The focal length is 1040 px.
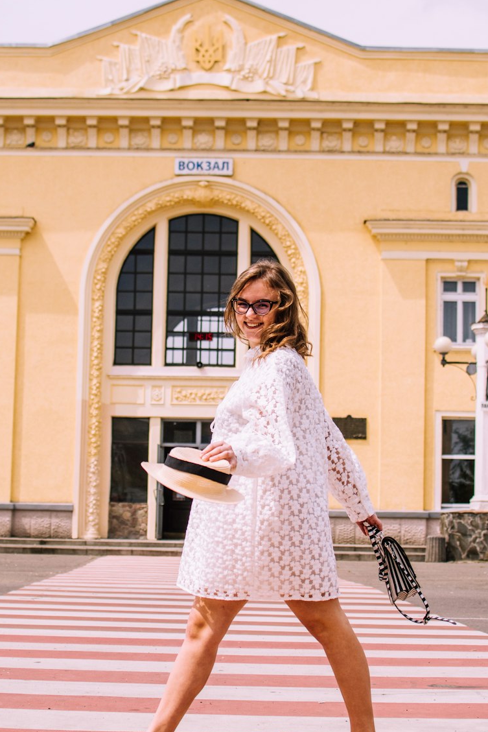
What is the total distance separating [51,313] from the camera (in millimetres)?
26088

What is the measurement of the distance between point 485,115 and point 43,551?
15209 mm

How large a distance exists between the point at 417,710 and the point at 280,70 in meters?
23.5

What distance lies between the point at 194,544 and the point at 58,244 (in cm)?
2318

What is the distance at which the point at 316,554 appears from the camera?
3764 millimetres

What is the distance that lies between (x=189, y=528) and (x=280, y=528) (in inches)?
15.6

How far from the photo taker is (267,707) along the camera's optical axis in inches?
203

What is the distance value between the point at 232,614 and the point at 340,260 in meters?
22.8

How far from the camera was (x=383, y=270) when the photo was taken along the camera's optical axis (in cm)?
2613

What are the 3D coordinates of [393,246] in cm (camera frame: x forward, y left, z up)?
(2618, -373, 300)

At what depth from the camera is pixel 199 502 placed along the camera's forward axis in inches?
154

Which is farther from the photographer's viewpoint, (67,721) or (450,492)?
(450,492)

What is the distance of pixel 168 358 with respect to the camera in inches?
1043

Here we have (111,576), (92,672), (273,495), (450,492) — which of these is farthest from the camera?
(450,492)

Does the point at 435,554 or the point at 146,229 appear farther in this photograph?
the point at 146,229

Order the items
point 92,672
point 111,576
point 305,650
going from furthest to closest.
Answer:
point 111,576
point 305,650
point 92,672

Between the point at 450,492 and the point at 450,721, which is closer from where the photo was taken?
the point at 450,721

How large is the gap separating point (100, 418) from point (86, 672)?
65.8 ft

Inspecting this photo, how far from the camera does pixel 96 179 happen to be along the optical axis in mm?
26570

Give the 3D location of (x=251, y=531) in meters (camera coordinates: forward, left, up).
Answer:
(3.73, -0.03, -0.60)

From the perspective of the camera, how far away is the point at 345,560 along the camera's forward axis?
2281 centimetres

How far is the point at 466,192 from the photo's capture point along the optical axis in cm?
2677

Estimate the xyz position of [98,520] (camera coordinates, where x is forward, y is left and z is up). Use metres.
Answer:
(25.55, 3.61, -3.83)
